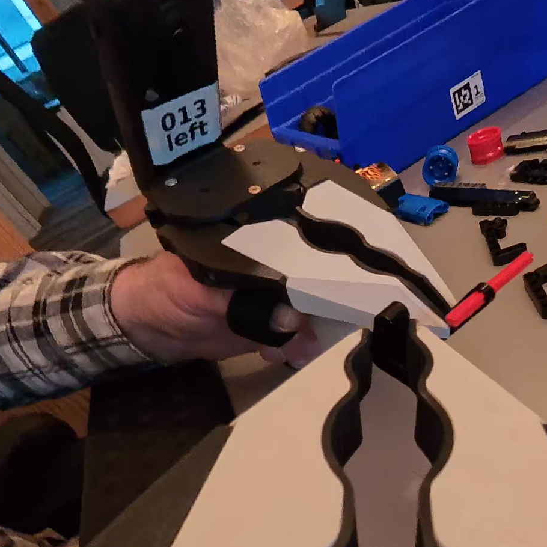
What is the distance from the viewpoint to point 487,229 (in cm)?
33.2

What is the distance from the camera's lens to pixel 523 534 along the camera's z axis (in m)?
0.059

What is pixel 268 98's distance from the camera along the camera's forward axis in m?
0.657

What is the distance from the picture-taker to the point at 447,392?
94 millimetres

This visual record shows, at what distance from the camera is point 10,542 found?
0.278 m

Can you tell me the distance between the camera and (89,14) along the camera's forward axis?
0.728ft

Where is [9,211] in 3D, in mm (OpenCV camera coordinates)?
(-2167, -420, 5199)

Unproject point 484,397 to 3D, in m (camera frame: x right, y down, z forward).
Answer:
(0.045, 0.026, 0.091)

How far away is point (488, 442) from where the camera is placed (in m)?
0.078

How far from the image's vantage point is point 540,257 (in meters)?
0.293

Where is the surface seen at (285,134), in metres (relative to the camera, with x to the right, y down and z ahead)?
(0.029, -0.148, 0.614)

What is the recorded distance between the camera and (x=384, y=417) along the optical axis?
24.9cm
